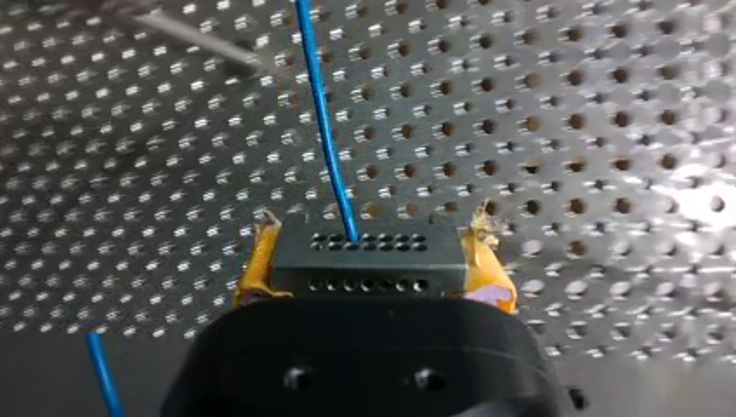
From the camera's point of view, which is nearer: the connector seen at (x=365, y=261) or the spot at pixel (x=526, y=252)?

the connector seen at (x=365, y=261)

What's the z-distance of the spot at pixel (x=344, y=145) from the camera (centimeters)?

27.0 cm

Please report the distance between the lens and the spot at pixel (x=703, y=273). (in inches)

9.5 in

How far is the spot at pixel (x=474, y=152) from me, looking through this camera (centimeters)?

25.7 cm

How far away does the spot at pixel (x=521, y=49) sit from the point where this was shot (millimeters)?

247 mm

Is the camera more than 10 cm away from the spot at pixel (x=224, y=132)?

yes

